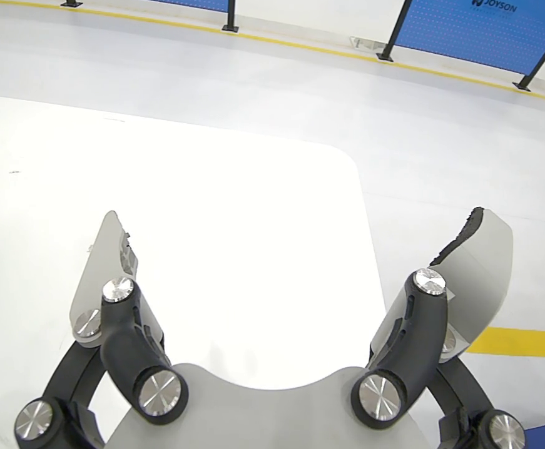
Tell me the distance between the camera and pixel 460,83. Give it in m. Reply in plain English. Answer: The z-distance from the camera to pixel 460,83 is 2.372 m.
Tell me the distance between the camera and pixel 72,166. Give it in m. Reply in plain English. Answer: The z-distance from the camera to pixel 72,166 is 0.372 m.
Tell me the distance between the camera and pixel 259,187. Give it in m. Reply in plain English. Answer: The z-distance from the camera to pixel 259,187 is 0.382 m.
